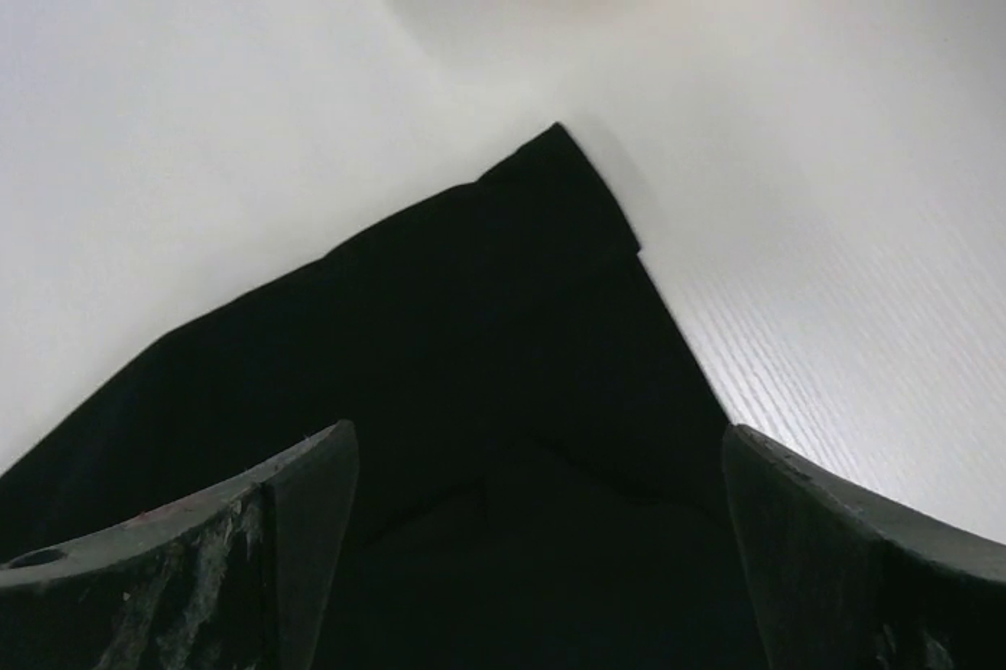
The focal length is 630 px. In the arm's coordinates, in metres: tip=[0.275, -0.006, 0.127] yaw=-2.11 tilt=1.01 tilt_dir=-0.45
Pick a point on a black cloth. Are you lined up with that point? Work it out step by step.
Black cloth: at (471, 332)
Going straight down, the gripper lands at: (580, 436)
Offset right in the picture ≈ -0.045 m
Offset up in the picture ≈ 0.043 m
Picture right, in the arm's axes = (cos(yaw), sin(yaw)) = (cos(-2.11), sin(-2.11)) = (-0.513, -0.858)
Picture up, in the arm's axes = (-sin(yaw), cos(yaw)) = (0.858, -0.513)
Move = offset right · picture right + offset up · picture up = -0.045 · (-0.513, -0.858) + 0.043 · (0.858, -0.513) = (0.060, 0.017) m
Goal = tip + move = (0.275, -0.006) + (0.060, 0.017) = (0.335, 0.011) m
Length of the move = √(0.060² + 0.017²) = 0.062 m
Lined up (within 0.02 m)? 0.062 ≥ 0.02, so no
